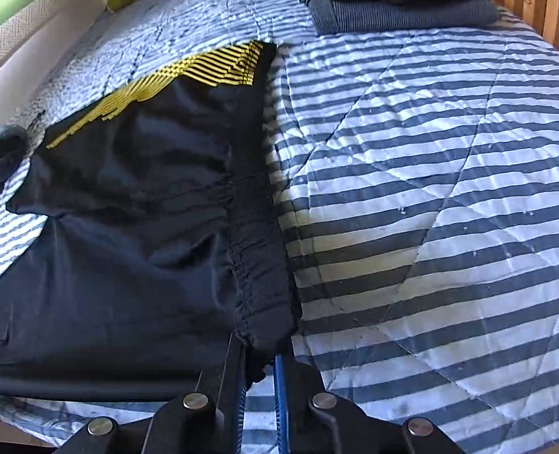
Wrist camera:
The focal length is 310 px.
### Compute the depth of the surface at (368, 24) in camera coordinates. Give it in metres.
0.287 m

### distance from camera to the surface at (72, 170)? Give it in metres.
0.308 m

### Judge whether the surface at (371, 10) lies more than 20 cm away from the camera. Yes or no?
yes

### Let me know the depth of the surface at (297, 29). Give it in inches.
13.4 in

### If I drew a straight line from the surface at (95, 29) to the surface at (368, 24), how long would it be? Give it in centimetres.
150.4 cm

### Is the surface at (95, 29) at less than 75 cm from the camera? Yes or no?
no

